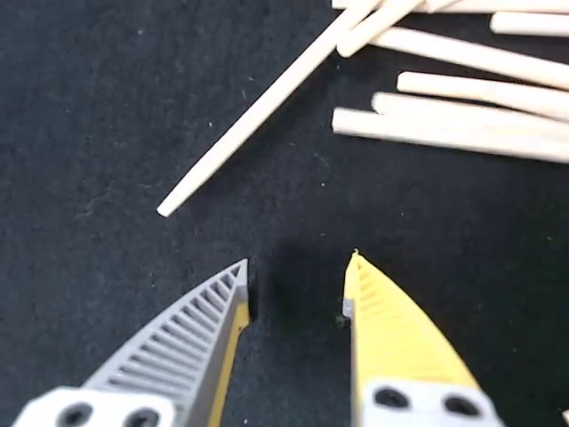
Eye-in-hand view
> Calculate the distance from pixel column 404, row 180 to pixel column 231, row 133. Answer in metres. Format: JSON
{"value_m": 0.056}
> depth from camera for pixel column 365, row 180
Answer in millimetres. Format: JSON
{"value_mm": 127}
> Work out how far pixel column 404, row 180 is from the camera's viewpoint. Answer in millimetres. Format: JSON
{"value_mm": 125}
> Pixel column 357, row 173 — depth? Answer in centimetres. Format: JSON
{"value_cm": 12.7}
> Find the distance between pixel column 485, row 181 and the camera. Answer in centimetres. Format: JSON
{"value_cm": 12.2}
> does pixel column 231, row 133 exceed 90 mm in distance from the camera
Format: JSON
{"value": true}
